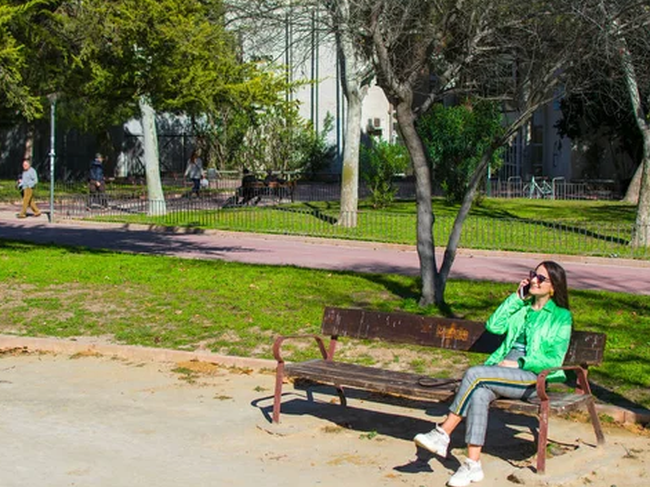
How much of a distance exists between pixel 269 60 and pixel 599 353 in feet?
41.5

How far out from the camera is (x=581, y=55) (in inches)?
536

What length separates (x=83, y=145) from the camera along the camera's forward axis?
166 ft

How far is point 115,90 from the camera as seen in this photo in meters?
17.1

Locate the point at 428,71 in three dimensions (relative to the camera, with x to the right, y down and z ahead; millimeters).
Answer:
(2311, -3854, 22814)

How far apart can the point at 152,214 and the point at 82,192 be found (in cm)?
757

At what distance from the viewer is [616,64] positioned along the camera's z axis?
1833 centimetres

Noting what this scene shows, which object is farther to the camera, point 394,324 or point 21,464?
point 394,324

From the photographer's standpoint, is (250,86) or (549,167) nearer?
(250,86)

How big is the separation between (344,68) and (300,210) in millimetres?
3943

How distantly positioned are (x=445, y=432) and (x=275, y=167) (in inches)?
1460

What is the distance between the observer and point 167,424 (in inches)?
316

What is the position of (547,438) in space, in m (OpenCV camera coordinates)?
(1.59, 1.40, 7.37)

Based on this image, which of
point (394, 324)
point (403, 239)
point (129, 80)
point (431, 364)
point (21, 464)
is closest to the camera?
point (21, 464)

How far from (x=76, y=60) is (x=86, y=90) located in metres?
1.17

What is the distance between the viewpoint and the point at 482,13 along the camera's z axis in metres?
13.6

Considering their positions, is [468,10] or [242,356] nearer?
[242,356]

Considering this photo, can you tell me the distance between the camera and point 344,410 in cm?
853

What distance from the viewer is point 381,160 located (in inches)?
1259

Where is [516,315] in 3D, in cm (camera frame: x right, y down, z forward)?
(138, 52, 740)

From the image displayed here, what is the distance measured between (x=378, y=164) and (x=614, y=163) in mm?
14596

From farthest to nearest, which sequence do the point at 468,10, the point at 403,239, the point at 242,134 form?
1. the point at 242,134
2. the point at 403,239
3. the point at 468,10

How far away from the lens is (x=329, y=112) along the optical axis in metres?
46.2
